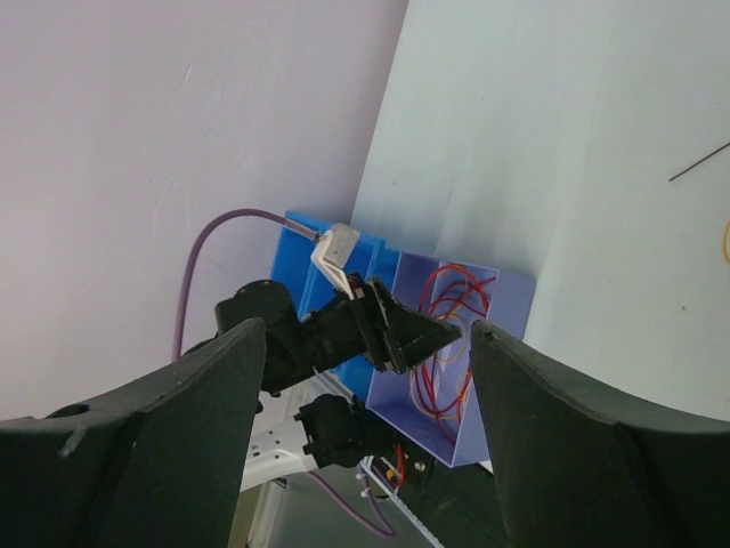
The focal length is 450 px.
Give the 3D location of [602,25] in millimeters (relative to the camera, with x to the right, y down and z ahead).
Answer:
(264, -284, 500)

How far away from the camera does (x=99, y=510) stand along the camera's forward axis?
0.06 m

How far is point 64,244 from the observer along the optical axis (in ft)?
2.14

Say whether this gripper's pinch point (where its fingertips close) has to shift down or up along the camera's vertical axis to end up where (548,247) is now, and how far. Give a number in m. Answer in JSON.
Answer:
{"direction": "up", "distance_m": 0.051}

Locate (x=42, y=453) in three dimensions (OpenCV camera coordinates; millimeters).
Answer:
(-36, 20, 49)

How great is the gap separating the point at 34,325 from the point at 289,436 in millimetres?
425

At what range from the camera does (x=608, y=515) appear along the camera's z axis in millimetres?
66

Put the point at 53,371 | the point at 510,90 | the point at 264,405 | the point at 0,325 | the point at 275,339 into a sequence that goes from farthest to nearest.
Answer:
the point at 264,405
the point at 53,371
the point at 0,325
the point at 510,90
the point at 275,339

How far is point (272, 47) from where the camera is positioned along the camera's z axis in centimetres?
74.4

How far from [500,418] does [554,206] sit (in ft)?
1.49

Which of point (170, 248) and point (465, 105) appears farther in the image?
point (170, 248)

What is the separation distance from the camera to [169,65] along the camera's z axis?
0.67m

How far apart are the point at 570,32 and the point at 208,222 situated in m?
0.60

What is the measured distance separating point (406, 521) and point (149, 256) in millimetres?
567

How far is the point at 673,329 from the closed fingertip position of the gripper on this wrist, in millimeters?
375

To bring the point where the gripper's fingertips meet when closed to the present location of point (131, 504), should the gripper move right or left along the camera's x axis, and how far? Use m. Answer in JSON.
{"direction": "left", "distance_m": 0.035}

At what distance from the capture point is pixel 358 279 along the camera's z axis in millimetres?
474

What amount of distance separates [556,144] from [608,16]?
0.15 metres

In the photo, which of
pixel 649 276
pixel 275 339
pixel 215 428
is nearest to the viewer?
pixel 215 428

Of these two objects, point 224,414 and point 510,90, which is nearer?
point 224,414

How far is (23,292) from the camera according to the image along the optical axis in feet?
2.10

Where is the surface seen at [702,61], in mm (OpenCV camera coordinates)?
(312, -202, 415)

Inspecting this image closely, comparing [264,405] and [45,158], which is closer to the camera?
[45,158]

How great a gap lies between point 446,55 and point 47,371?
798mm

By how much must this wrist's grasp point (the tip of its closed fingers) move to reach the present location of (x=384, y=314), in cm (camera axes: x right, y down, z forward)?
(1.5, 2.0, 28.2)

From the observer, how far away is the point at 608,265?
45.6cm

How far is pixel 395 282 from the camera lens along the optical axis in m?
0.60
